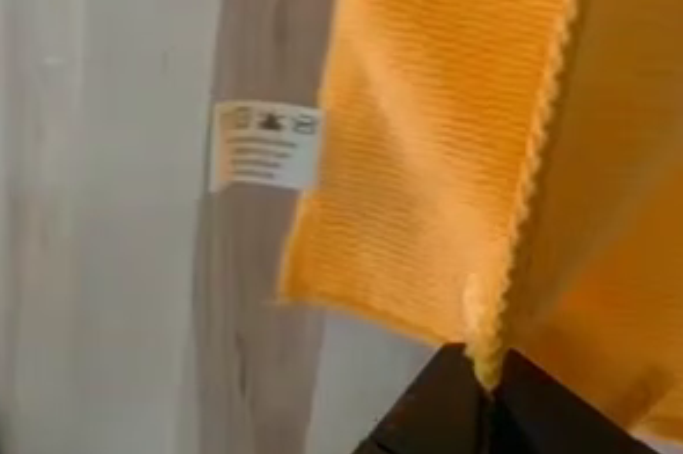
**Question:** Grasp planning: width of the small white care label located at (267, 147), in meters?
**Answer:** 0.021 meters

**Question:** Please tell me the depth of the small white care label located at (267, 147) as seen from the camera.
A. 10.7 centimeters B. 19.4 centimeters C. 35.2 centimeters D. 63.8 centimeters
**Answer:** B

